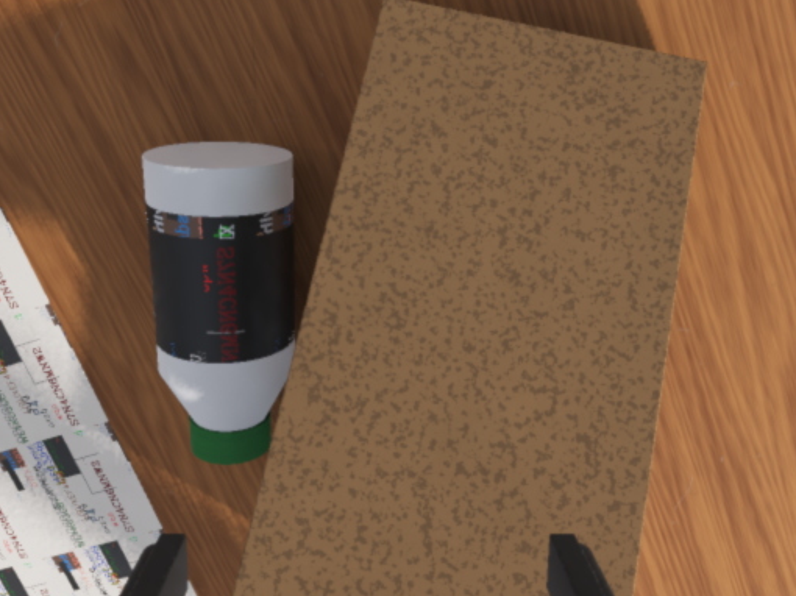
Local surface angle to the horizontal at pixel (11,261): 0 deg
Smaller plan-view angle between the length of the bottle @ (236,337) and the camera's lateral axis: 88 deg
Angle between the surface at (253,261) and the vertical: 49 deg
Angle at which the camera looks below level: 70 deg
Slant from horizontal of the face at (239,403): 38 deg
